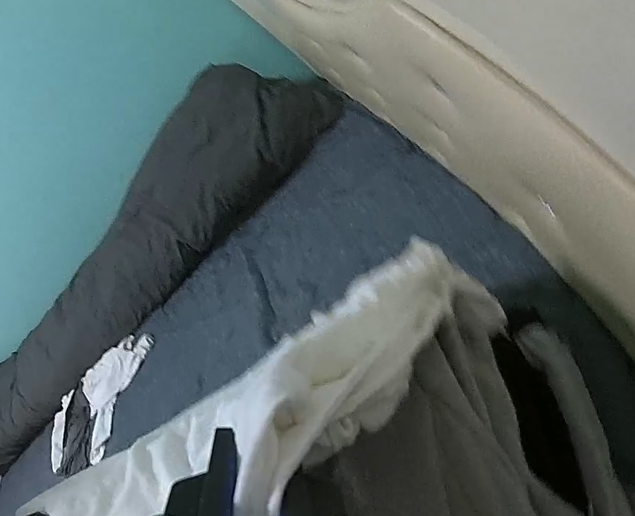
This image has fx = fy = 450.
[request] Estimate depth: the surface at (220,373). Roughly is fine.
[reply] approx. 84 centimetres
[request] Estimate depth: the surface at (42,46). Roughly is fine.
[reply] approx. 95 centimetres
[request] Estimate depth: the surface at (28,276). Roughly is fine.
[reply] approx. 132 centimetres
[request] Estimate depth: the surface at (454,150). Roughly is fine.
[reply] approx. 52 centimetres
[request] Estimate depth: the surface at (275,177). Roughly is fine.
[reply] approx. 101 centimetres
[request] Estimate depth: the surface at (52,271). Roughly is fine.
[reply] approx. 134 centimetres
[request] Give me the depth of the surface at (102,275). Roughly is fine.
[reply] approx. 115 centimetres
